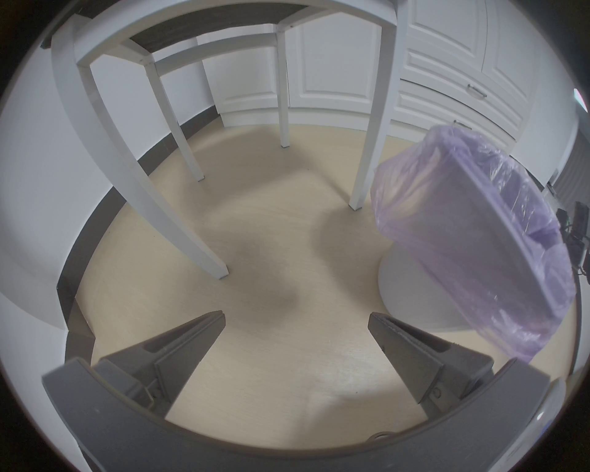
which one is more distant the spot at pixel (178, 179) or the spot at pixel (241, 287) The spot at pixel (178, 179)
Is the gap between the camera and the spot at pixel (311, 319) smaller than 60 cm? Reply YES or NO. YES
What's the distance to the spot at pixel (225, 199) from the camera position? Roughly 40.9 cm
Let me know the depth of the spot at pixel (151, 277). Roughly 29.3 cm
